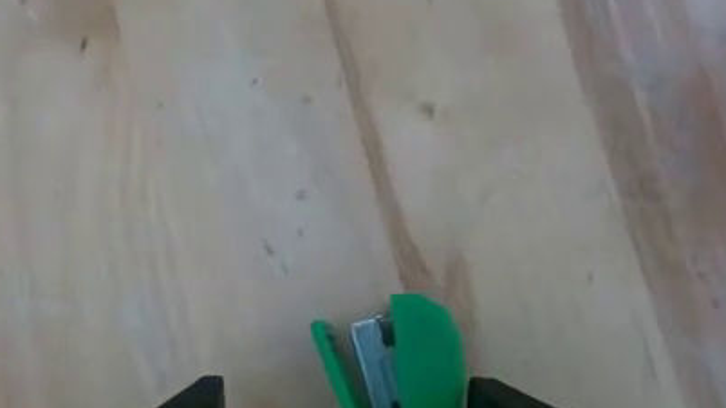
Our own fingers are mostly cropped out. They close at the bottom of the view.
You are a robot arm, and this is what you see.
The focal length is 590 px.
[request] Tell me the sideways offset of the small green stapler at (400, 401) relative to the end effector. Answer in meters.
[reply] 0.011 meters right
